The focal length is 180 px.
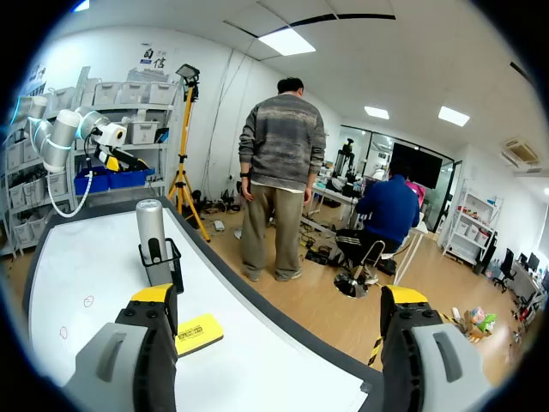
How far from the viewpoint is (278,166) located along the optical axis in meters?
1.121

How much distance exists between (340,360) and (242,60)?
350.1 cm

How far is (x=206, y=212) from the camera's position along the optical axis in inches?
100.20

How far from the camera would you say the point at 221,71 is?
82.51 inches

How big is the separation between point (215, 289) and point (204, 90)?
2743 mm

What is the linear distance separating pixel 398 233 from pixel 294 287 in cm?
98.1

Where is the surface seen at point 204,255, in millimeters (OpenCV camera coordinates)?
(-205, 124, 458)

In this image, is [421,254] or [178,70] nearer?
[178,70]

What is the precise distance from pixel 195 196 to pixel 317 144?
184.6 centimetres

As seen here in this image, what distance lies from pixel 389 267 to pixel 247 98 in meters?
3.358

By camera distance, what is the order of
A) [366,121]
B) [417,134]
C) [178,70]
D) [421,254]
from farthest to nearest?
[366,121] > [417,134] > [421,254] > [178,70]

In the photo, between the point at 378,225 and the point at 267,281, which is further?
the point at 267,281

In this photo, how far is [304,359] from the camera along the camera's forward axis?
9.18 inches

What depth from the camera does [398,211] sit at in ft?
3.691

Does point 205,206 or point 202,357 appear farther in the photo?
point 205,206

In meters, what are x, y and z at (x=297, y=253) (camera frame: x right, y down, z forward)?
(0.151, 0.360, 1.472)

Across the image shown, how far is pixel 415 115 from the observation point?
8.817 ft

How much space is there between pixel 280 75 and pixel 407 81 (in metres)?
2.394

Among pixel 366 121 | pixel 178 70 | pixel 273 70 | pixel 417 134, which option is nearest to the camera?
pixel 178 70

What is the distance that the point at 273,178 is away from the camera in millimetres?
1153

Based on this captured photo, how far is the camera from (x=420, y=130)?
3.339 meters

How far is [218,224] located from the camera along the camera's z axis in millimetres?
2165

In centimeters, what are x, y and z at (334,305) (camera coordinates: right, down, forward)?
(47.0, 80.3, 131.8)
